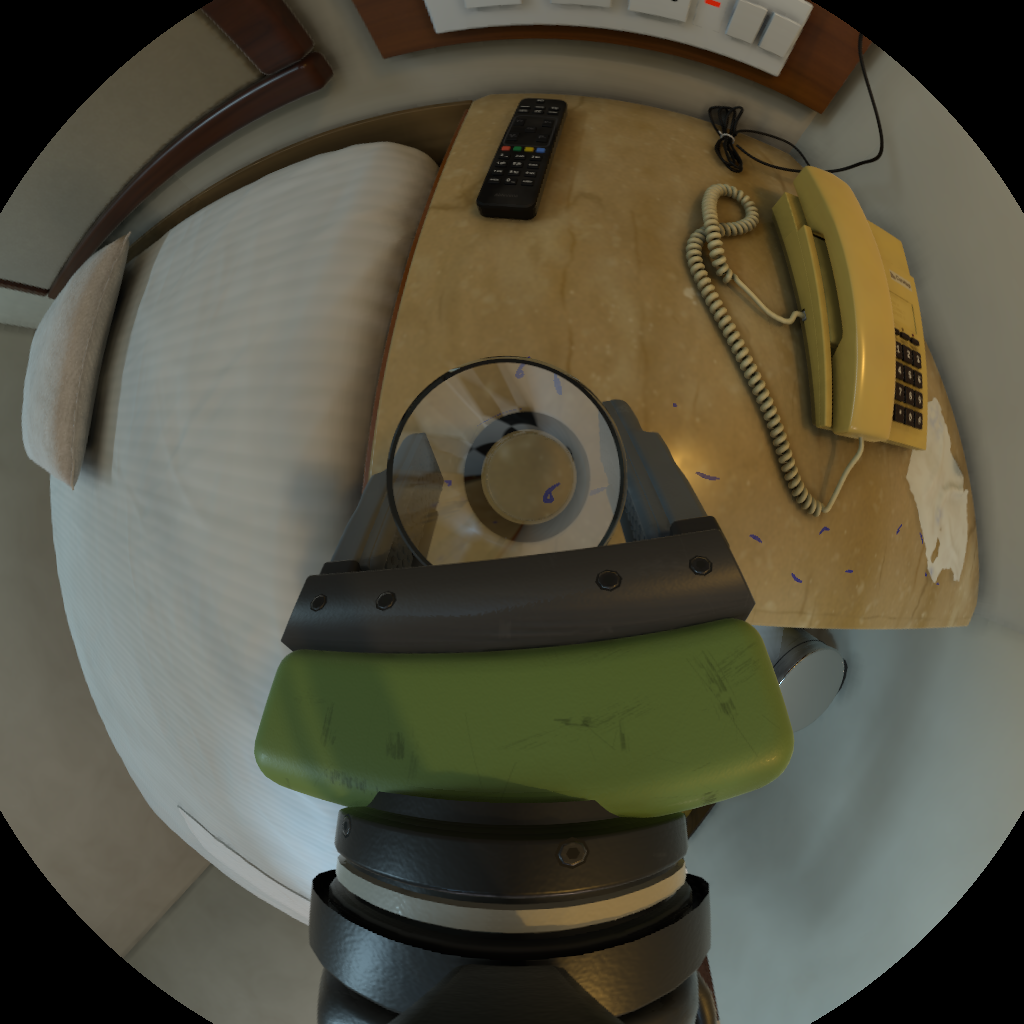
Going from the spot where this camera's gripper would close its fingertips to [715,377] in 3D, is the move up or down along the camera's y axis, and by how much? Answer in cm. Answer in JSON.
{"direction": "up", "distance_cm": 6.2}

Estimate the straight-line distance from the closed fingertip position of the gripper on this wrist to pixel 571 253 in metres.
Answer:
0.170

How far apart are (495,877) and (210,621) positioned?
1.365ft

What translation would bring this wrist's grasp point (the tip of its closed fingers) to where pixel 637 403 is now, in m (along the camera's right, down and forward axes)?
(0.079, -0.040, 0.063)

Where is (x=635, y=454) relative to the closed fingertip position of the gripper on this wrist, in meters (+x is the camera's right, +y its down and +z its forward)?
(0.037, 0.012, -0.046)

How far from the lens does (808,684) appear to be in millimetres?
426

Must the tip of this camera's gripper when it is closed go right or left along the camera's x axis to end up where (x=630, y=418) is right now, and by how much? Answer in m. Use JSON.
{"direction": "right", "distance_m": 0.041}

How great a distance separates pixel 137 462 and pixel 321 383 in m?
0.337

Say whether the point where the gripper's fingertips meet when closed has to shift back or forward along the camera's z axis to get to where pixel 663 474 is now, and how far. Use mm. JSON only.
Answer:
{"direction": "back", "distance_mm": 56}

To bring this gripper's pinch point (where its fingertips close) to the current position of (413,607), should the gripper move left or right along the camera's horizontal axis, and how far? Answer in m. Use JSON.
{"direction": "left", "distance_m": 0.020}

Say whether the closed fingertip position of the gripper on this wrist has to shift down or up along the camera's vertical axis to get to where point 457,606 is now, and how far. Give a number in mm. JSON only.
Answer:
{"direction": "down", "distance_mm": 47}

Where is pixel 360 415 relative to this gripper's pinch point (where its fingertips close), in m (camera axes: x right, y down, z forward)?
(-0.124, -0.048, 0.113)

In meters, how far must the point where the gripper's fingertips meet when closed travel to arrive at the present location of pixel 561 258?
0.164

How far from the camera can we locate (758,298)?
18.3cm

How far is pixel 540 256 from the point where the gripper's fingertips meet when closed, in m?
0.165

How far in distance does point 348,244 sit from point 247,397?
0.520 ft

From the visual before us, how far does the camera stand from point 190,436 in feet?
0.844

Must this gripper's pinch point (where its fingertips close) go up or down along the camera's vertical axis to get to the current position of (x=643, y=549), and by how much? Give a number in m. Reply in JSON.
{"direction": "down", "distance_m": 0.037}

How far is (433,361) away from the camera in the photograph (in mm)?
226

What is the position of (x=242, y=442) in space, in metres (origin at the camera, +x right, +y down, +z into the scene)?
(-0.235, -0.061, 0.246)
